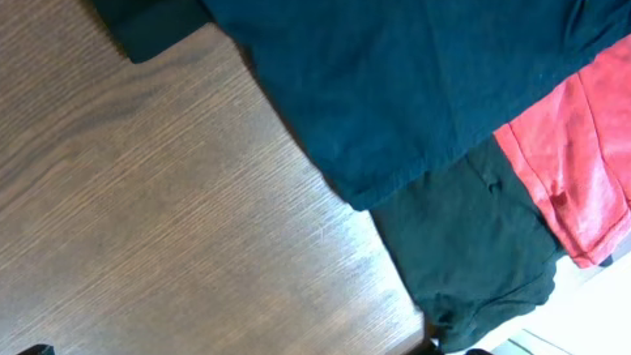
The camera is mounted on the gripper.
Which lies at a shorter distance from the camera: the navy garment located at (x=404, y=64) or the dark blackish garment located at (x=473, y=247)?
It's the navy garment.

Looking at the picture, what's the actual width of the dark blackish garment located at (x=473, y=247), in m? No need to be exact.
0.12 metres

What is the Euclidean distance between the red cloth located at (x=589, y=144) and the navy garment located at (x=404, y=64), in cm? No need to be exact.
I'd say 17 centimetres.

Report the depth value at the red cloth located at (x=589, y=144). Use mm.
Approximately 315 millimetres.

